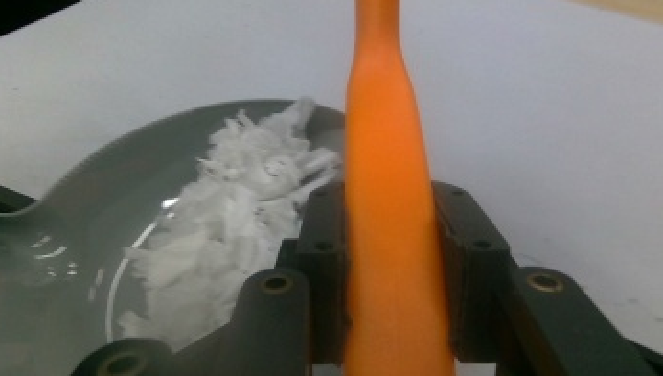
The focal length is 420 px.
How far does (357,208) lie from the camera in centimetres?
10.9

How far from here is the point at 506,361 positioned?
7.2cm

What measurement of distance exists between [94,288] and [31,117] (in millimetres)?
167

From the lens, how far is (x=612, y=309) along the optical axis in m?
0.16

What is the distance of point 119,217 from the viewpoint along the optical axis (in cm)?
20.8

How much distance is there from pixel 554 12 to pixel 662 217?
0.18 m

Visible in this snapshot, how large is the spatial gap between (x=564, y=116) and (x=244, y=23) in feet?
0.81

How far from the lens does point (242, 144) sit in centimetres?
21.7

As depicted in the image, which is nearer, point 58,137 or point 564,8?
point 58,137

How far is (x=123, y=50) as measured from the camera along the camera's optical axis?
1.091 feet

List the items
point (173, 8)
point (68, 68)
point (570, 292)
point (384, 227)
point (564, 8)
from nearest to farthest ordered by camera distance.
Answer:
point (570, 292) → point (384, 227) → point (564, 8) → point (68, 68) → point (173, 8)

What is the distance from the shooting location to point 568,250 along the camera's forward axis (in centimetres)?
17.7

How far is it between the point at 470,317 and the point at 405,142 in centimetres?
6.7

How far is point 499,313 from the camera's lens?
7.7cm

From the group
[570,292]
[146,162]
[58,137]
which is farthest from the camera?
[58,137]

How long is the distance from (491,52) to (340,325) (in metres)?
0.25

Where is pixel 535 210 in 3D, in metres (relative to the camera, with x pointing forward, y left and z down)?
(0.192, -0.096, 0.010)

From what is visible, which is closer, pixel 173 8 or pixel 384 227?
pixel 384 227

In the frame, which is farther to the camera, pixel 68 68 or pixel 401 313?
pixel 68 68

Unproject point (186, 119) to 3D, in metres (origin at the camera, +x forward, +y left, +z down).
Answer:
(0.219, 0.074, -0.035)

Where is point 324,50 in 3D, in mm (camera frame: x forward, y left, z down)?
(299, 4, -98)

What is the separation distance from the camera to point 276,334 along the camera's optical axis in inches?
2.40

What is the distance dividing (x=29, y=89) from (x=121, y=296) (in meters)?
0.21
